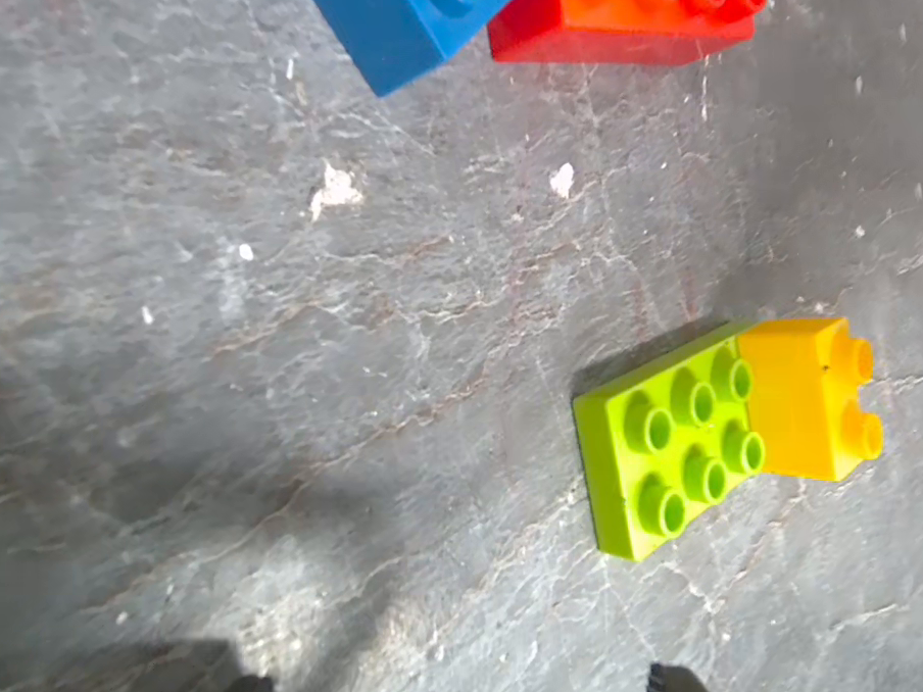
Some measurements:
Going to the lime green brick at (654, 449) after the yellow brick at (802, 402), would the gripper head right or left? left
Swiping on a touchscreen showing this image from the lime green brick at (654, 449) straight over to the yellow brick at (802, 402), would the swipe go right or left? right
